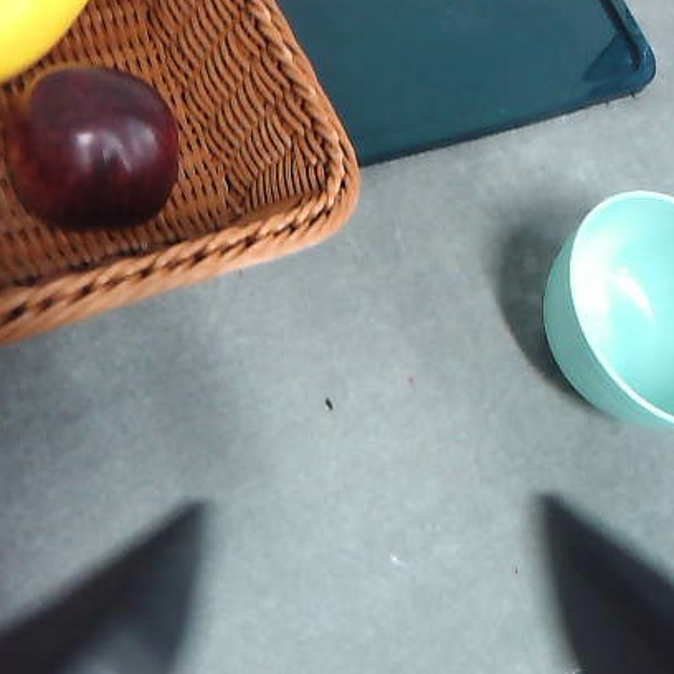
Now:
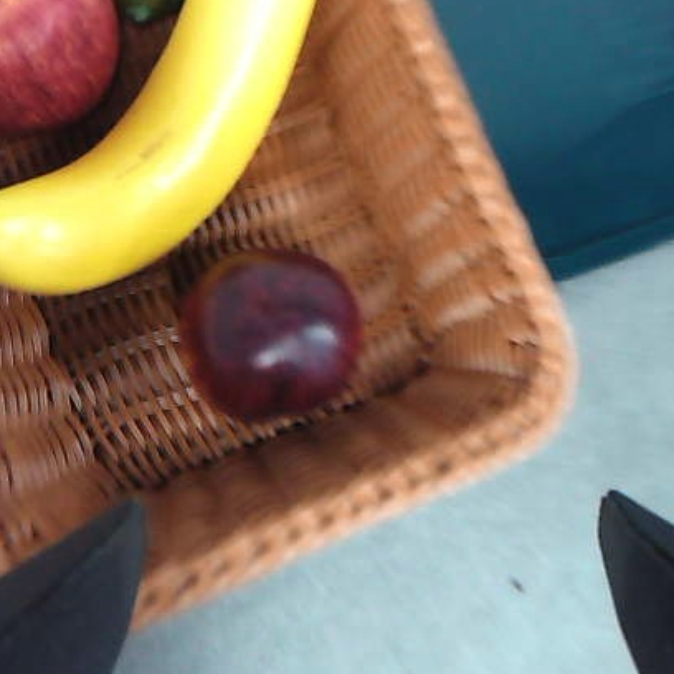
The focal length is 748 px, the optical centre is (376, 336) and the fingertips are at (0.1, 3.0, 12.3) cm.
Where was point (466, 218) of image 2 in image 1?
[265, 65]
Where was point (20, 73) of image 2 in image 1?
out of view
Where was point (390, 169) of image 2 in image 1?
[200, 46]
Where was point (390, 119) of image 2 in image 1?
[198, 2]
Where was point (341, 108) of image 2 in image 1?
[155, 6]
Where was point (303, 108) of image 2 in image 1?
[122, 4]
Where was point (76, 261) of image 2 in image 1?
out of view
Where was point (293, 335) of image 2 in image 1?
[114, 119]
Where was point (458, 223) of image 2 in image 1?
[258, 73]
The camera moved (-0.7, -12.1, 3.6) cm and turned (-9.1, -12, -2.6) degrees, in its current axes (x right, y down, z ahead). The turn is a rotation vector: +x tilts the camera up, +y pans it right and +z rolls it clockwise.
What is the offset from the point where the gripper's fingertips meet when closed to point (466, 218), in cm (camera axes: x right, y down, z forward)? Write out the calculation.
Same point in image 1: (265, 65)
Lens distortion: small
With the camera's turn undone = (265, 65) rotated by (9.1, 12, 2.6) degrees = (436, -78)
Parallax in y = -78 - 218 = -296 px
Pixels from centre = -78 - 336 = -414 px
Depth = (focal length * move down - pixels from centre * move ahead) / parallax = (748 * (-12.1) - (-414) * 3.6) / (-296) = (-9050.8 - (-1490.4)) / (-296) = -7560.4 / (-296) = 25.5 cm
Right of the camera = (x - centre x) * depth / focal length = (466 - 376) * 25.5 / 748 = 3.1 cm
Down from the camera = (y - centre y) * depth / focal length = (218 - 336) * 25.5 / 748 = -4.0 cm
Offset = (right, down, depth) - fingertips = (3.1, -4.0, 25.5) - (0.1, 3.0, 12.3) = (3.0, -7.0, 13.2) cm
Between the fingers? no
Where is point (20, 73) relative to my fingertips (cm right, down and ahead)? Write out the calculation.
Same point in image 1: out of view, so can't triangulate
Depth by eye ≈ 23.0 cm
Right of the camera ≈ -10.8 cm
Down from the camera ≈ -8.0 cm
Offset = (right, down, depth) - fingertips = (-10.8, -8.0, 23.0) - (0.1, 3.0, 12.3) = (-10.9, -11.0, 10.7) cm
Between the fingers? no
